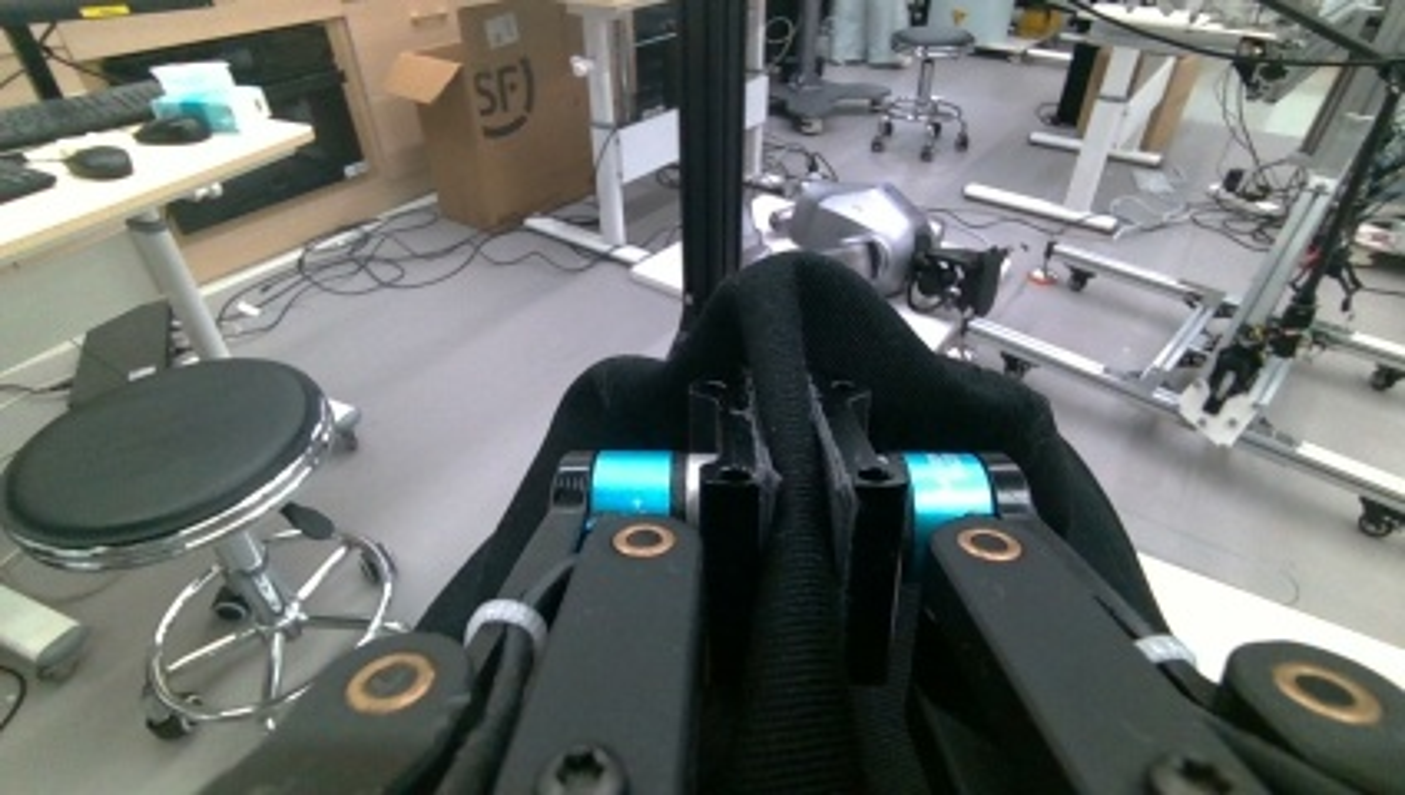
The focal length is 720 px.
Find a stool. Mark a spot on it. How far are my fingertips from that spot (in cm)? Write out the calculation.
Where the fingertips would meet: pixel (768, 437), depth ≈ 11.2 cm
Stool: pixel (154, 475), depth ≈ 74.0 cm
Forward = object depth − fingertip depth = 74.0 − 11.2 = 62.8 cm
Right of the fingertips ≈ -57.8 cm
Down from the fingertips ≈ 7.7 cm
Total distance = √(forward² + right² + down²) = √(62.8² + (-57.8)² + 7.7²) = 85.7 cm
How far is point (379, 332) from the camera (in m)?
1.815
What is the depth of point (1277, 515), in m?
1.317
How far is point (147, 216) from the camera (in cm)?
131.0
